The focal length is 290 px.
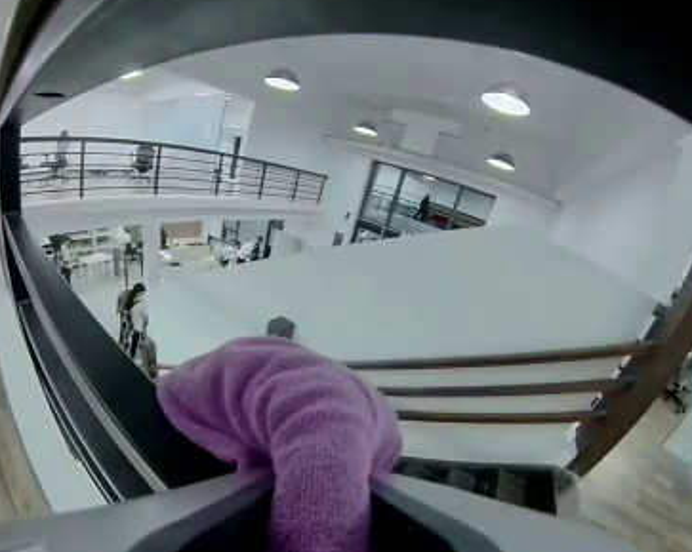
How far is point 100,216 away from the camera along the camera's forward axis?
338.5 cm

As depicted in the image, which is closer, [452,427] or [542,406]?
[542,406]

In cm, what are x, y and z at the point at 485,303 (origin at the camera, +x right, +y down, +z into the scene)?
(68.9, 12.0, 136.0)

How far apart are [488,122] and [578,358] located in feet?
19.403

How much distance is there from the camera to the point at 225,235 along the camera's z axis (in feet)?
34.368

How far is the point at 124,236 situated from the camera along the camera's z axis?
587.3 centimetres

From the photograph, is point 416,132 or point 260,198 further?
point 260,198

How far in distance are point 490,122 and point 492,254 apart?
5.587m

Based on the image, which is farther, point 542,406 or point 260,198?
point 260,198

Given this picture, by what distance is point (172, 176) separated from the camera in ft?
16.014

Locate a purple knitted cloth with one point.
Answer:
[288, 412]

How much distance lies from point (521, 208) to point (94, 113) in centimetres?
1008.9

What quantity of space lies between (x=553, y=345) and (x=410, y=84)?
5687 mm

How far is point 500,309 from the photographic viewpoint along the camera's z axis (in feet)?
4.350

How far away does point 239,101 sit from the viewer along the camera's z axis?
19.190ft

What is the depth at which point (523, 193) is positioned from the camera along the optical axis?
5.877 meters

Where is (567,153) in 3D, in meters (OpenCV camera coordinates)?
(4.182, -2.489, 4.756)

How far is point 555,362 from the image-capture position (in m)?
1.145
